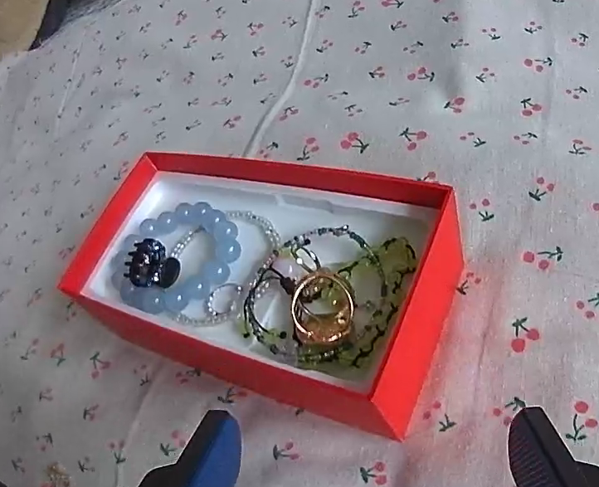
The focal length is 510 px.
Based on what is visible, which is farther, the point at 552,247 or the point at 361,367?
the point at 552,247

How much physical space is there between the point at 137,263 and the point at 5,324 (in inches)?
6.70

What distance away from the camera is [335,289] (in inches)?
8.22

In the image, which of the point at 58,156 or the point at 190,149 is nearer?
the point at 190,149

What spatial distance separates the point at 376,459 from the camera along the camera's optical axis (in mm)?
194

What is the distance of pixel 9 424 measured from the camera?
270 millimetres

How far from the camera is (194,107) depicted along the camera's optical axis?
0.40 metres

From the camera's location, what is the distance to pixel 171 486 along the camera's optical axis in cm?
8.3

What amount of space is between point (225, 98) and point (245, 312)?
23.2 centimetres

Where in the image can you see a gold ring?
(323, 313)

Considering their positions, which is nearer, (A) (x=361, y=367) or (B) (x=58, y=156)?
(A) (x=361, y=367)

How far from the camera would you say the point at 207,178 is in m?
0.27

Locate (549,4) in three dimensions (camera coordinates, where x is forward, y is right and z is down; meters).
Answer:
(0.305, 0.170, -0.176)

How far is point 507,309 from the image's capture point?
21.1 centimetres

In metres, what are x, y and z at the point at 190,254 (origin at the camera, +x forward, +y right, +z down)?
(0.252, -0.055, 0.005)

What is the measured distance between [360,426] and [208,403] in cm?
7.7

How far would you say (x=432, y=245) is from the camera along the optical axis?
18.3 centimetres

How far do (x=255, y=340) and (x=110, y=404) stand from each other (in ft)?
0.34
